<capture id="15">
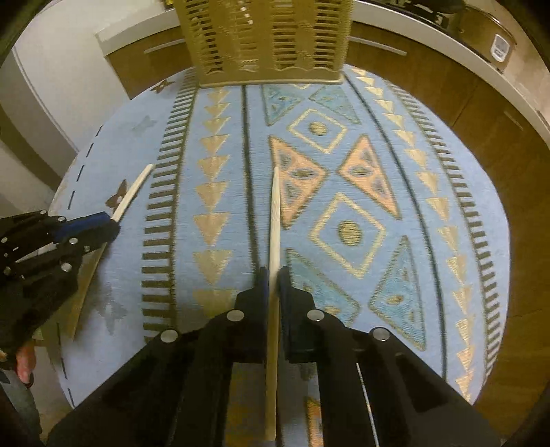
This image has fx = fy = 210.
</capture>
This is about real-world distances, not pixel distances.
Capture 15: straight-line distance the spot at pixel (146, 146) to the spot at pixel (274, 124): 5.5 in.
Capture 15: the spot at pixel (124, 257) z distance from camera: 5.6 in.
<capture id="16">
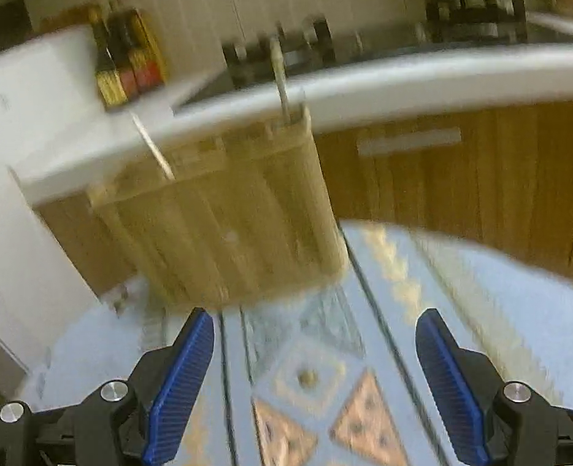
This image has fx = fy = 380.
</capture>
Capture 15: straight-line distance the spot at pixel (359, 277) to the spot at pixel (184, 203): 5.6 in.
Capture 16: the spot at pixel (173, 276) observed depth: 13.2 in.
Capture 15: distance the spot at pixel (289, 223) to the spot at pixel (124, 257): 5.5 in.
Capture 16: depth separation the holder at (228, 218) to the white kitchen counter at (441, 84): 5.1 in.
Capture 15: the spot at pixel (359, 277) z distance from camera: 5.1 in.
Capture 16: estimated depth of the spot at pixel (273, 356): 11.6 in.
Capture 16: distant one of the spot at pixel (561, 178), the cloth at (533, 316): The spot at pixel (561, 178).
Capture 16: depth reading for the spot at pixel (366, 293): 12.4 in.
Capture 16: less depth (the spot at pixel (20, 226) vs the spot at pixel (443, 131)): The spot at pixel (443, 131).
